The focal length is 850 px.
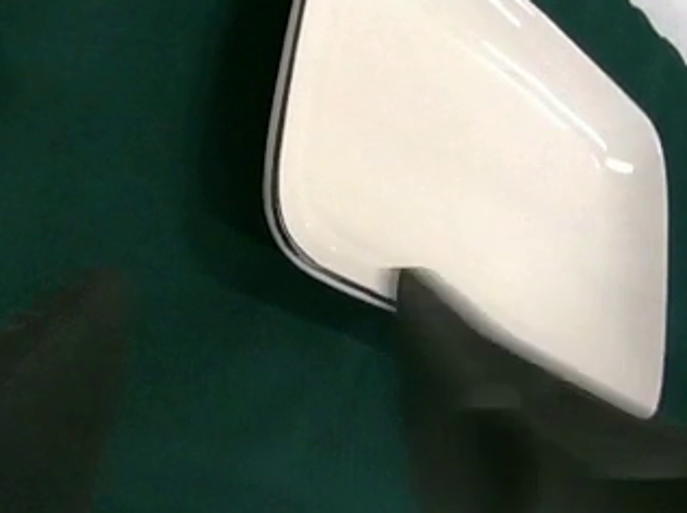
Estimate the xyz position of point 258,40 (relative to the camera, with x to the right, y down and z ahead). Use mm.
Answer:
(-28, -72, 277)

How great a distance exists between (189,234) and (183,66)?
0.170ft

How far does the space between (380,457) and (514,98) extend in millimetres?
169

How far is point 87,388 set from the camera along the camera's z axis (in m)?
0.112

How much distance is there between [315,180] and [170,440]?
9.3 cm

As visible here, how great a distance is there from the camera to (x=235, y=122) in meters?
0.264

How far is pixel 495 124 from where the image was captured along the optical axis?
35.7 centimetres

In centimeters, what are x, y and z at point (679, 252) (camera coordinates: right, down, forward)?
(19.1, -0.3, 49.5)

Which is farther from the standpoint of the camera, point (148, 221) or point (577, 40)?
point (577, 40)

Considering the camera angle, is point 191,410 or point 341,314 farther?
point 341,314

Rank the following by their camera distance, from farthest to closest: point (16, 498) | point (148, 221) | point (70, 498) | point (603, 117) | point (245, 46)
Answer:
1. point (603, 117)
2. point (245, 46)
3. point (148, 221)
4. point (70, 498)
5. point (16, 498)

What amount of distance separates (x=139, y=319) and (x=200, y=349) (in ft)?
0.073

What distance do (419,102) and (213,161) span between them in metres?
0.100

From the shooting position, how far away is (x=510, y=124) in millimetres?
365

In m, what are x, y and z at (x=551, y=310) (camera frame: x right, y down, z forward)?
(0.087, 0.022, 0.365)

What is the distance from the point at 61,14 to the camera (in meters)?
0.220

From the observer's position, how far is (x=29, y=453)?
0.282 ft

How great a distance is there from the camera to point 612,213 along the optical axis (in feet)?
1.342

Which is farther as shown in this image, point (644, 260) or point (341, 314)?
point (644, 260)

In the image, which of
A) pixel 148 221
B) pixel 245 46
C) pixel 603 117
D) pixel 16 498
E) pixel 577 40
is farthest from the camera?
pixel 577 40

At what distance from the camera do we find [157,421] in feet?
0.754

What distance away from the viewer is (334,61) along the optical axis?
0.287m

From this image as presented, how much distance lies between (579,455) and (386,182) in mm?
237
